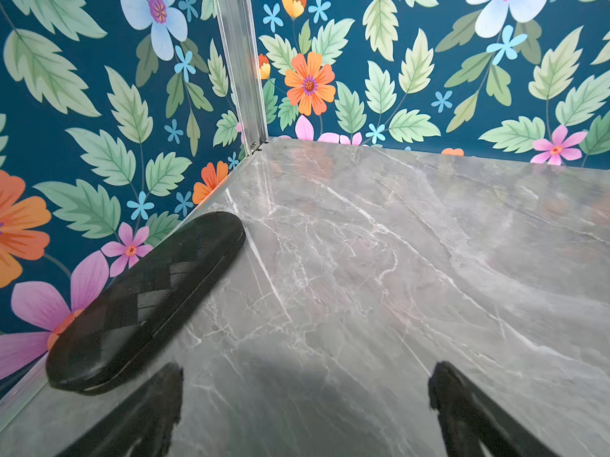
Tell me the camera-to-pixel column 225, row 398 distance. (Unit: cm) 16.8 cm
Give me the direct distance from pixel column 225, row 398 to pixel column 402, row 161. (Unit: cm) 35.3 cm
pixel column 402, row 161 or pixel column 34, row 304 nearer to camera Pixel column 34, row 304
